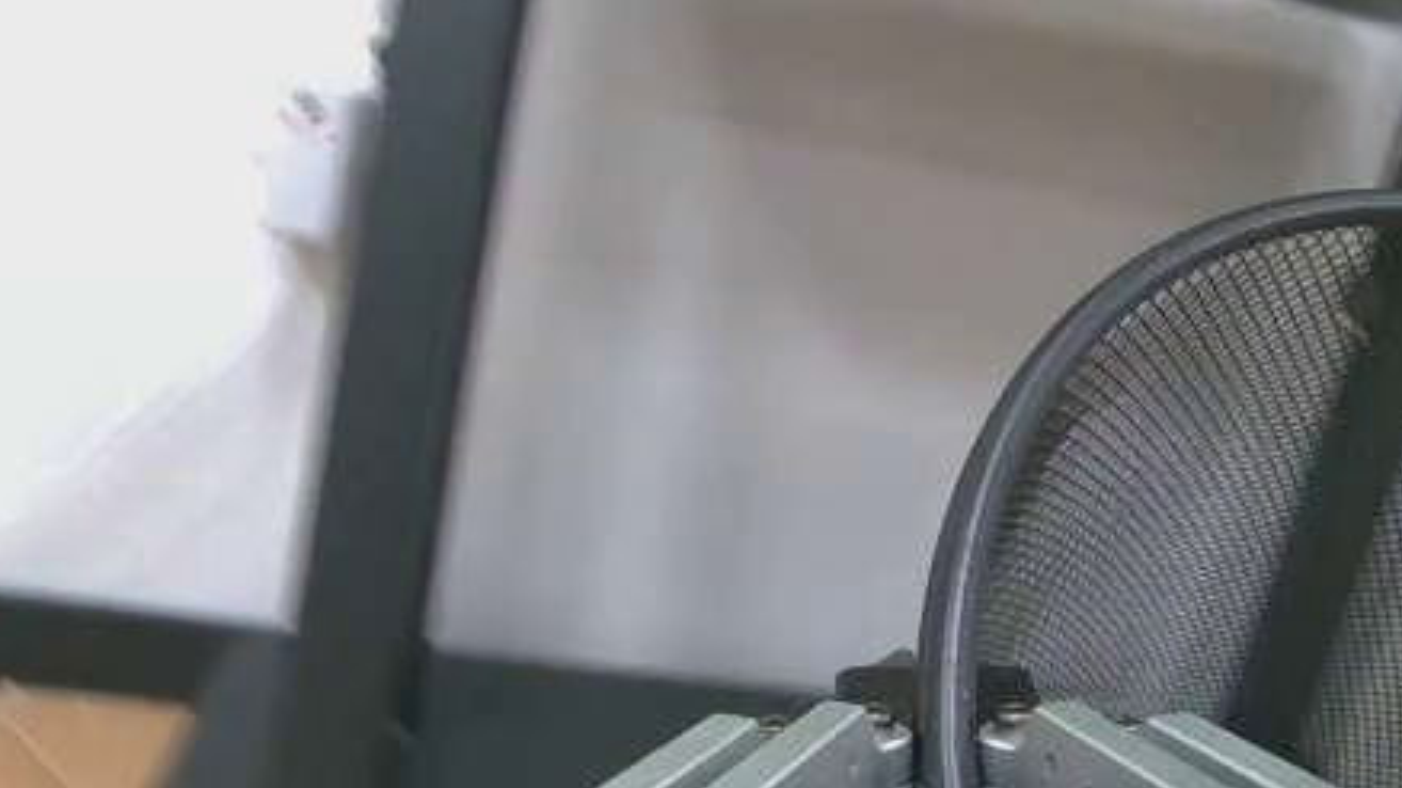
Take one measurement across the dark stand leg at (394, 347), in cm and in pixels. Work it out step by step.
Real size ~ 4.2 cm
Endpoints: (343, 339), (466, 360)
Size in pixels = sqrt((466 - 343)**2 + (360 - 339)**2) = 125 px
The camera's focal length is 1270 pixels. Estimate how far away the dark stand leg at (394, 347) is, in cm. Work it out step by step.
Depth = focal length * real size / size in pixels = 1270 * 4.2 / 125 = 42.7 cm
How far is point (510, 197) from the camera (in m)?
0.719
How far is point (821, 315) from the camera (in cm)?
76.9
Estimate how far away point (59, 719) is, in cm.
72.8
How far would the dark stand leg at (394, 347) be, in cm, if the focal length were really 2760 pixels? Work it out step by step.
Depth = focal length * real size / size in pixels = 2760 * 4.2 / 125 = 92.7 cm
